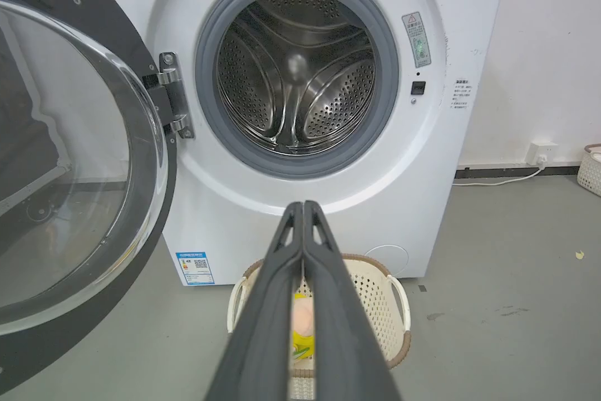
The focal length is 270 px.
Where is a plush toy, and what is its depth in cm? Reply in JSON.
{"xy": [304, 316], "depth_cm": 47.6}
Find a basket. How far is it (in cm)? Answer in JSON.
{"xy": [370, 276], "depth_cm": 57.8}
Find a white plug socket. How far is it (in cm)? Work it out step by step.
Position in the image: (541, 148)
Opposite edges: (527, 153), (554, 153)
Span in the image = 554 − 527 = 27 px
Actual span ≈ 10.2 cm
Distance from the camera = focal length × actual span ÷ span in the image = 270 × 10.2 ÷ 27 = 102.0 cm
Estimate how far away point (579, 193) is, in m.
1.023
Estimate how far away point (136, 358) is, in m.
0.560
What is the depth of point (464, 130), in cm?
47.7
